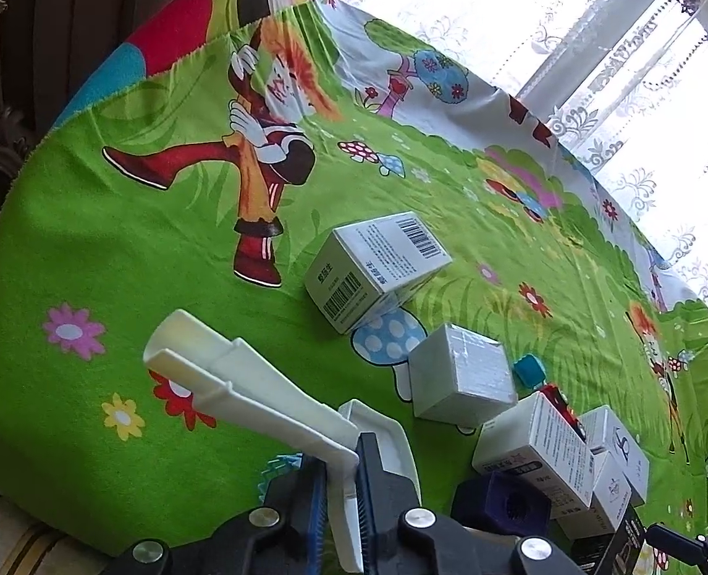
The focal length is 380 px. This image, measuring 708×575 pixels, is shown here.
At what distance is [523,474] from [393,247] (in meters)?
0.134

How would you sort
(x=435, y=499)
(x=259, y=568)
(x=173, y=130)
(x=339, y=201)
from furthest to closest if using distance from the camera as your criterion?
(x=339, y=201) > (x=173, y=130) > (x=435, y=499) > (x=259, y=568)

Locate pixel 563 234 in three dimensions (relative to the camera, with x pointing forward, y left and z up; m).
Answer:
(0.457, -0.280, 0.080)

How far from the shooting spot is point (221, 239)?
0.636 ft

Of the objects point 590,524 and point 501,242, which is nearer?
point 590,524

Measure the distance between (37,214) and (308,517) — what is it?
0.473 feet

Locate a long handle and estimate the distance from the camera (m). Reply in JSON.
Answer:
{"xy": [245, 386], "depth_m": 0.078}

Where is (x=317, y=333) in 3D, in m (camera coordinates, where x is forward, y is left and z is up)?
(0.189, 0.018, -0.023)

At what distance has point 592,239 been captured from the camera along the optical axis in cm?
51.2

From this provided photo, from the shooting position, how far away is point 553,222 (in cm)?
46.4

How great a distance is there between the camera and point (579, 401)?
268 mm

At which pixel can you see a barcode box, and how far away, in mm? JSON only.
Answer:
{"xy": [375, 268], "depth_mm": 176}

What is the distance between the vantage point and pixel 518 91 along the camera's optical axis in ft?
1.918

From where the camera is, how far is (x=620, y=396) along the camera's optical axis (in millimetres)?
310

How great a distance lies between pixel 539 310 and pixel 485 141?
0.306m

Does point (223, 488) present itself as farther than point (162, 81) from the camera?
No

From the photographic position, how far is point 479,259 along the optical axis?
30.4cm

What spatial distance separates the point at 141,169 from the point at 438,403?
0.600ft

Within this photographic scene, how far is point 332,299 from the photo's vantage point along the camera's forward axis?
190mm
